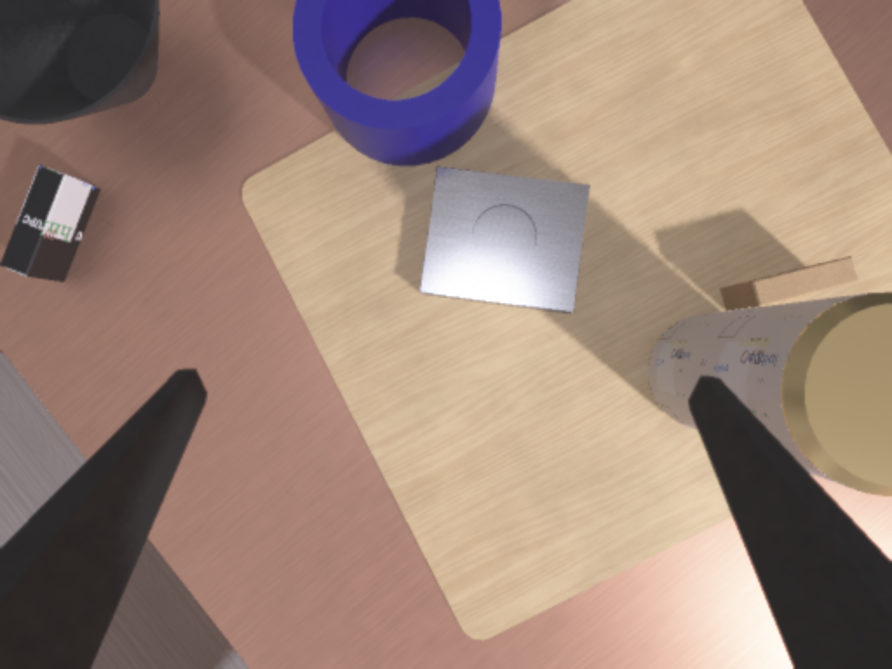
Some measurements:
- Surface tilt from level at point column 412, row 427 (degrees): 0
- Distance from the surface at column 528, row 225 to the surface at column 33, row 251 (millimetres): 282
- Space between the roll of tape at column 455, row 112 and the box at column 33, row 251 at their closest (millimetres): 150
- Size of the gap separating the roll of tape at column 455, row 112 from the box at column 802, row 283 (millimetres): 169
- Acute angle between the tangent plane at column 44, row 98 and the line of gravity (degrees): 36
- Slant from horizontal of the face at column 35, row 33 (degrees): 54
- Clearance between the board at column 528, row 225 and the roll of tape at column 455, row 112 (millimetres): 8
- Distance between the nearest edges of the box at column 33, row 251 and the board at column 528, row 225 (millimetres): 208
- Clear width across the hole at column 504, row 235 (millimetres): 36
